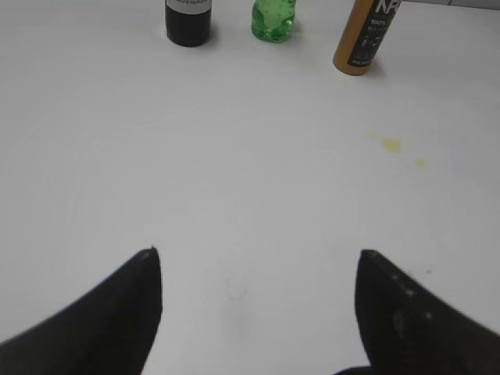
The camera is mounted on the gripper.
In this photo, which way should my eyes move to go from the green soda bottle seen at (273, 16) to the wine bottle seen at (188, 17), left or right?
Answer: Left.
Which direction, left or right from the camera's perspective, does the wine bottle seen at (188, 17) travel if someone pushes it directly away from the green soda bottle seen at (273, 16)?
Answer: Left.
